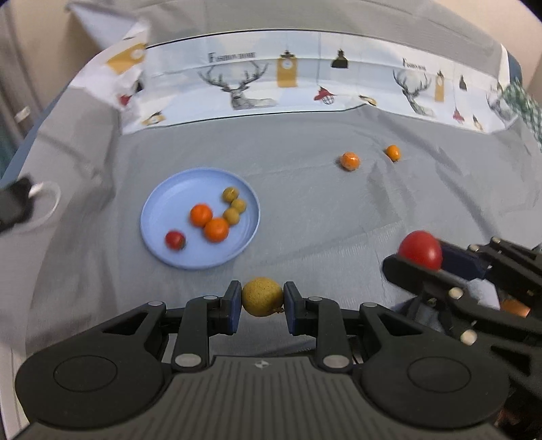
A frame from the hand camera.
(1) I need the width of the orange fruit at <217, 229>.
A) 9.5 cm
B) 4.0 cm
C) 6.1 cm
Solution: B
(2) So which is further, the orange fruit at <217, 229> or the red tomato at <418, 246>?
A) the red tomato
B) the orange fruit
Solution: B
